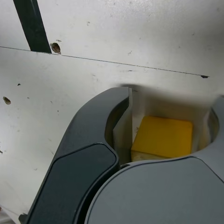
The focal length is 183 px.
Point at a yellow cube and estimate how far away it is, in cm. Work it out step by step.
Location: (163, 137)
Opposite edges: (135, 138), (192, 138)
Span in pixels = 192 − 135 = 57 px
Actual span ≈ 3.9 cm
Depth = focal length × actual span ÷ span in pixels = 183 × 3.9 ÷ 57 = 12.5 cm
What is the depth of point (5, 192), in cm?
38.0
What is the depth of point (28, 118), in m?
0.20
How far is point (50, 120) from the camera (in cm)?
19.1
